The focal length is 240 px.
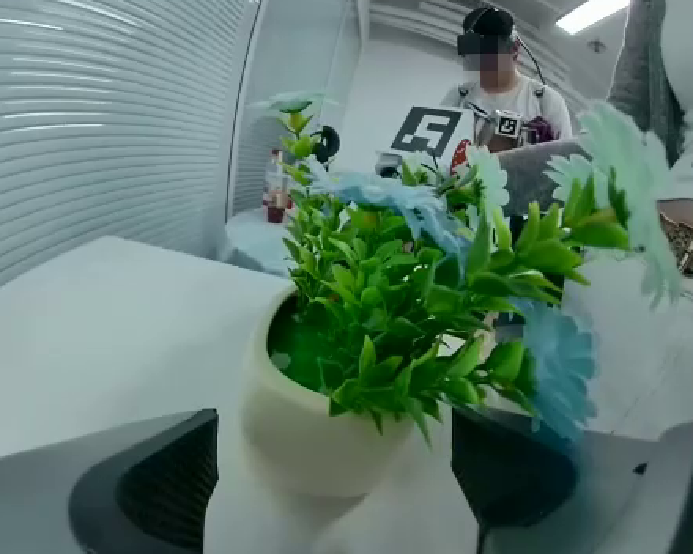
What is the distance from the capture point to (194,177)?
600 mm

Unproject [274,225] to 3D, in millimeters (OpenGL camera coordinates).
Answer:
(-220, 160, -712)

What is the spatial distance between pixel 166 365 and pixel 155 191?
54.0 centimetres

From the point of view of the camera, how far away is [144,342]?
162 mm

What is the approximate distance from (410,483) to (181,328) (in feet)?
0.738

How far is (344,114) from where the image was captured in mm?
2345

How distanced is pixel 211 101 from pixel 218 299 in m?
0.666

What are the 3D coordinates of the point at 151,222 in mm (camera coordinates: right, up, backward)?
(-484, 143, -490)

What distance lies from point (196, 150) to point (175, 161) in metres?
0.086

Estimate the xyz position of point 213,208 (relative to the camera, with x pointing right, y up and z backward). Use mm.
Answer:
(-452, 240, -737)

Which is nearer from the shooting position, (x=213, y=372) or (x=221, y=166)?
(x=213, y=372)

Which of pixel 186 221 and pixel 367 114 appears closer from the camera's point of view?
pixel 186 221

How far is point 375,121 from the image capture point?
2.491 meters

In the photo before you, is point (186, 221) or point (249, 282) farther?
point (186, 221)

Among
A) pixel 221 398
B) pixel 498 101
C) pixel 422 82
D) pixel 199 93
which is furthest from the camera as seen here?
pixel 422 82

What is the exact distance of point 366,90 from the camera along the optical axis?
7.834 feet

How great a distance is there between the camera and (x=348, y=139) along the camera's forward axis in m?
2.549

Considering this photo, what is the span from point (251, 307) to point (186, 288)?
8.6cm

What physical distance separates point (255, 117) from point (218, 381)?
0.987 m

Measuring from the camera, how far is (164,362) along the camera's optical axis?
153 mm

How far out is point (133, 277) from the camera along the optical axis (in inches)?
9.25

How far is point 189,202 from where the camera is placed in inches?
24.12

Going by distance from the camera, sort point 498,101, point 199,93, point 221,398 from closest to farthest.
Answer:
1. point 221,398
2. point 199,93
3. point 498,101
